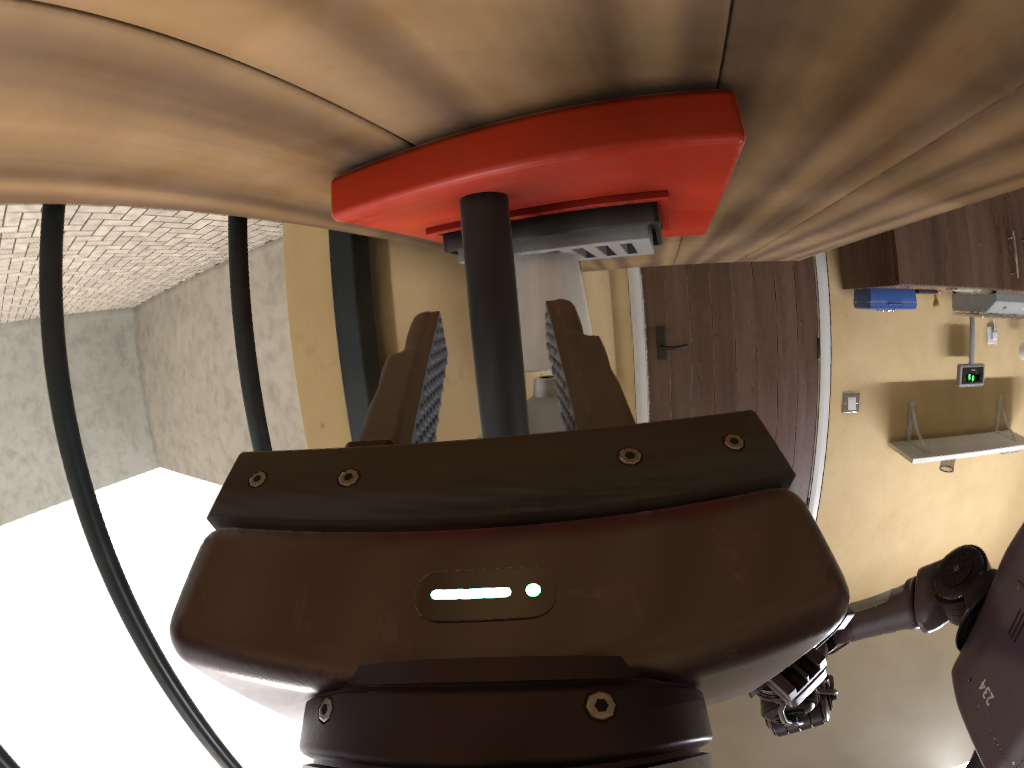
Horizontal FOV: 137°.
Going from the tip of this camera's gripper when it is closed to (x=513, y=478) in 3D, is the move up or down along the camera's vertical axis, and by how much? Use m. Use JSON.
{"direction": "down", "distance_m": 0.037}

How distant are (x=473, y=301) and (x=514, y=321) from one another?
0.018 metres

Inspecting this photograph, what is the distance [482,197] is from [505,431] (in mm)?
96

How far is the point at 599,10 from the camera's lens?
0.246 feet

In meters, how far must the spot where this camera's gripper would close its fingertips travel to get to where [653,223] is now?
0.089

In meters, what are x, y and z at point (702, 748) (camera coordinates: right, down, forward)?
(0.792, 1.516, 1.188)

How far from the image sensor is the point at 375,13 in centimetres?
6.9

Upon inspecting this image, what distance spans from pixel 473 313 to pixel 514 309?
1.7 centimetres

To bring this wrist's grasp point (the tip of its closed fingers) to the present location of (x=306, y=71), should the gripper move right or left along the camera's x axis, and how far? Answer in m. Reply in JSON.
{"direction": "left", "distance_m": 0.050}

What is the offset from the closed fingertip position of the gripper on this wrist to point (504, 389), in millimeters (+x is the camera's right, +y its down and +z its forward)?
(4, 24, 9)

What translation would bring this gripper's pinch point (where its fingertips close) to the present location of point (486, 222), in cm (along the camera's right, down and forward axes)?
(-0.4, -4.3, -0.1)

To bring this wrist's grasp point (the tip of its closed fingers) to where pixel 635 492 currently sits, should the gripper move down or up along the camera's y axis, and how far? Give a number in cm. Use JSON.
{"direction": "down", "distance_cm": 3.9}

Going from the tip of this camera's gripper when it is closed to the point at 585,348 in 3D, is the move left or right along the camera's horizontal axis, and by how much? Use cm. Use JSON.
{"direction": "right", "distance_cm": 2.8}

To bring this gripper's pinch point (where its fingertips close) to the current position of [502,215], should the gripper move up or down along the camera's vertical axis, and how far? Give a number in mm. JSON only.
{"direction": "up", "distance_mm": 47}

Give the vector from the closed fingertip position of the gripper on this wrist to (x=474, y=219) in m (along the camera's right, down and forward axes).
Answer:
(-0.008, -0.044, 0.000)

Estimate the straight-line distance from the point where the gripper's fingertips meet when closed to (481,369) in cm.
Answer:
2.0

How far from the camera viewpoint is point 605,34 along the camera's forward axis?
0.281 ft

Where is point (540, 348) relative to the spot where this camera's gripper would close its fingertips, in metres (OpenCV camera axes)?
(0.021, 0.003, 0.053)

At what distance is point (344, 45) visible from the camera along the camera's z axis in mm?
79

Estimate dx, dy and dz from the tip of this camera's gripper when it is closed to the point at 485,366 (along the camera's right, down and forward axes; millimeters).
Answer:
(-4, 14, 9)
